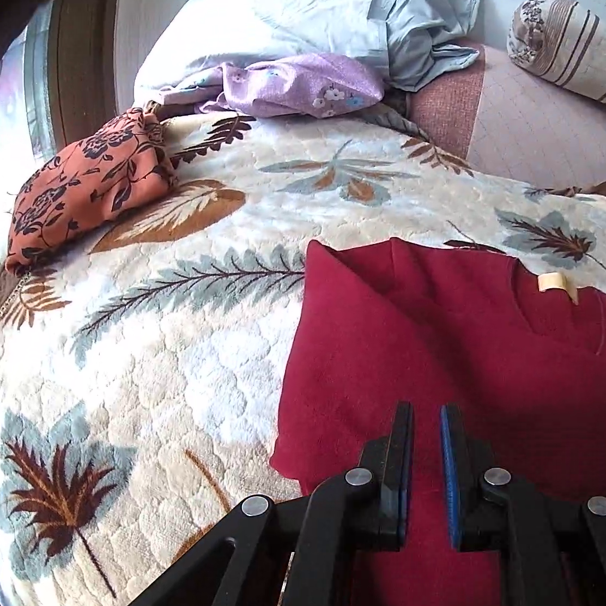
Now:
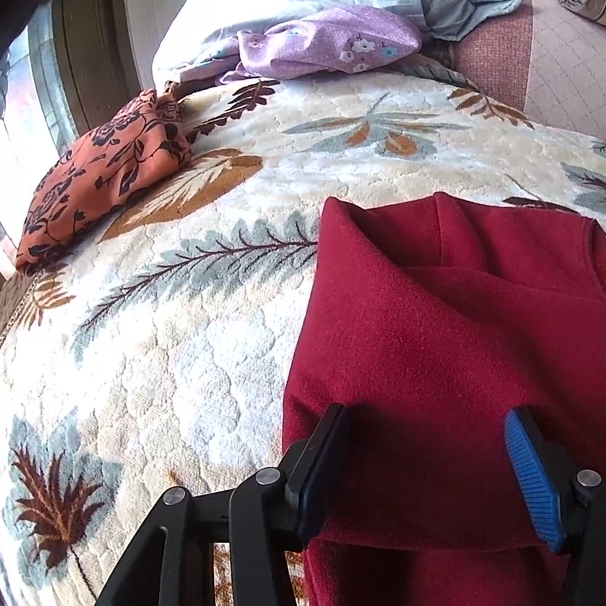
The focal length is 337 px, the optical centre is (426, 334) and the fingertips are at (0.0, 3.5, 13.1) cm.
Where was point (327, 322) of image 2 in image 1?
[318, 333]
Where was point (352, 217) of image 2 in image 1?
[330, 256]
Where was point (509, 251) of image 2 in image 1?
[448, 285]
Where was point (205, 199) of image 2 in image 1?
[195, 225]
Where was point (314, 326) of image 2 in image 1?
[307, 336]
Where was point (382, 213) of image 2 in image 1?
[351, 254]
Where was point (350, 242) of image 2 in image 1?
[330, 275]
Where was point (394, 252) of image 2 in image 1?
[363, 284]
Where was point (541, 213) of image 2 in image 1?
[474, 254]
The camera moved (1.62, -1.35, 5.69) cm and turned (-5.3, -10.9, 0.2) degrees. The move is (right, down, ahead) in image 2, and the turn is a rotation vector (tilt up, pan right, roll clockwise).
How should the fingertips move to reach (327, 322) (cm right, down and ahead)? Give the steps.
Same point in image 1: (318, 333)
Lens distortion: small
With the camera's turn undone = (318, 333) rotated by (5.3, 10.9, -0.2) degrees = (385, 303)
Shift in x = 385 - 327 = 58 px
Pixels from centre = 385 - 426 = -41 px
Depth = (focal length * move right - pixels from centre * move ahead) / shift = (337 * 1.62 - (-41) * 5.69) / 58 = (545.94 - (-233.29)) / 58 = 779.23 / 58 = 13.4 cm
Right of the camera: about -4.1 cm
Down from the camera: about -0.5 cm
From the fingertips = (right, down, depth) - fingertips = (-4.1, -0.5, 13.4) - (0.0, 3.5, 13.1) = (-4.1, -4.0, 0.3) cm
Between the fingers? no
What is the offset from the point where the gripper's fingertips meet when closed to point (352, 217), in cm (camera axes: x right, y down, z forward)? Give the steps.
Same point in image 1: (330, 256)
Lens distortion: small
With the camera's turn undone = (330, 256) rotated by (5.3, 10.9, -0.2) degrees = (395, 226)
Shift in x = 395 - 352 = 43 px
Pixels from centre = 395 - 426 = -31 px
Depth = (focal length * move right - pixels from centre * move ahead) / shift = (337 * 1.62 - (-31) * 5.69) / 43 = (545.94 - (-176.39)) / 43 = 722.33 / 43 = 16.8 cm
Right of the camera: about -3.9 cm
Down from the camera: about -6.2 cm
From the fingertips = (right, down, depth) - fingertips = (-3.9, -6.2, 16.8) - (0.0, 3.5, 13.1) = (-3.9, -9.7, 3.7) cm
Between the fingers? no
